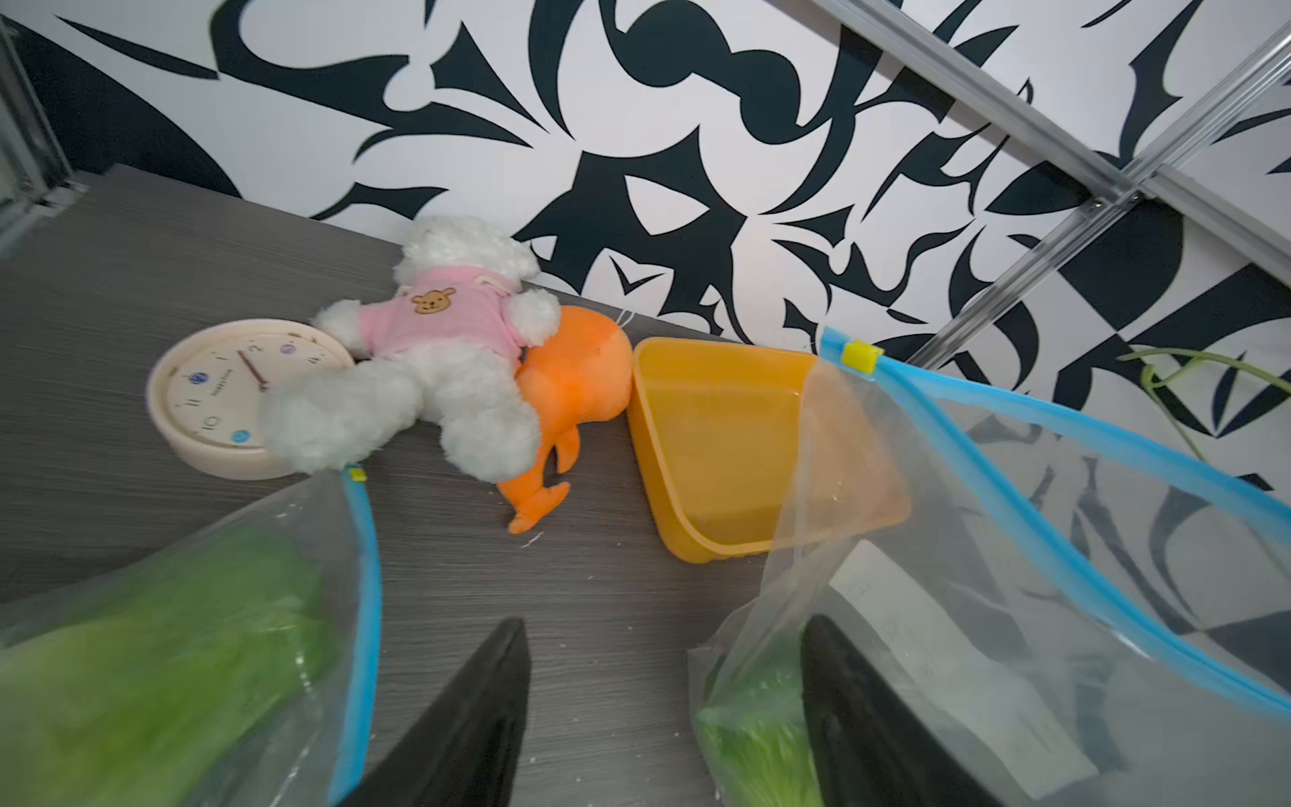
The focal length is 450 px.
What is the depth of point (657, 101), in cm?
47.7
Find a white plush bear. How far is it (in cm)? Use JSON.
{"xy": [446, 337], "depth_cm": 37.6}
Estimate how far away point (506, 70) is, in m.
0.434
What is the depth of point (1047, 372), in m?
0.697
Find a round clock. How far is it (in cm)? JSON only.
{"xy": [212, 376], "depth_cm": 32.9}
